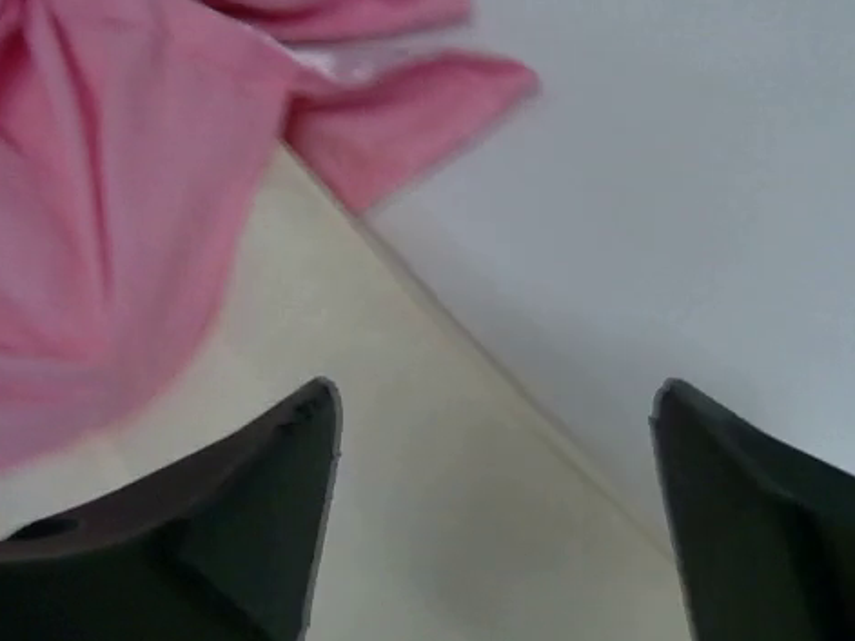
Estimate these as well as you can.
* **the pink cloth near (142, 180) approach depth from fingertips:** 16.8 cm
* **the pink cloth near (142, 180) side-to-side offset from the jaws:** Left by 16.0 cm
